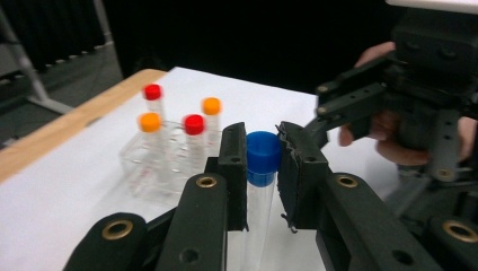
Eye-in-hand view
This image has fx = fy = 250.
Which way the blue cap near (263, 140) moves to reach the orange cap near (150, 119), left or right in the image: left.
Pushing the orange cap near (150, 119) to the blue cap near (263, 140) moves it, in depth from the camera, closer
